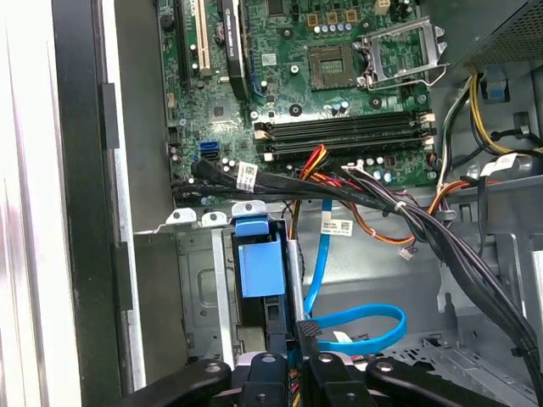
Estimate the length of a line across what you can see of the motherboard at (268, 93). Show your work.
Actual span ~ 24.4 cm
Edges: (165, 93), (427, 93)
Span in pixels = 427 - 165 = 262 px
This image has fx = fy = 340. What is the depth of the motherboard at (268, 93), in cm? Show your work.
Depth = focal length * actual span / span in pixels = 340 * 24.4 / 262 = 31.7 cm
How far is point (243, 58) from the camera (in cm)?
24.9
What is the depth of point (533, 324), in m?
0.168
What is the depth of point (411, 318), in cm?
31.9
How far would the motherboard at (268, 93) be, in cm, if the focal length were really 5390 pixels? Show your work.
Depth = focal length * actual span / span in pixels = 5390 * 24.4 / 262 = 502.0 cm
